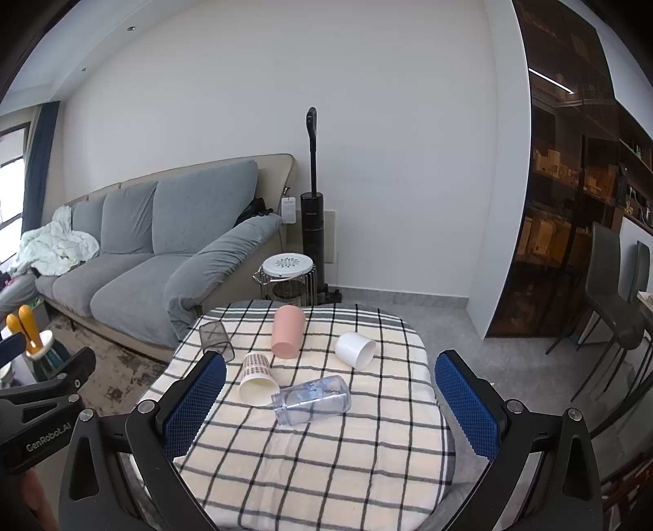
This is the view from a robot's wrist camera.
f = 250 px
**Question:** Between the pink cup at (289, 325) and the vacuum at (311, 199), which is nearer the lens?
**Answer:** pink cup

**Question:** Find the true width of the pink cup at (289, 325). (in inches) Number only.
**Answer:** 2.7

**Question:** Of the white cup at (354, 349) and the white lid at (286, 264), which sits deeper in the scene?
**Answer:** white lid

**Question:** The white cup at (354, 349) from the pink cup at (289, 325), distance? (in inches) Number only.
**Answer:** 6.1

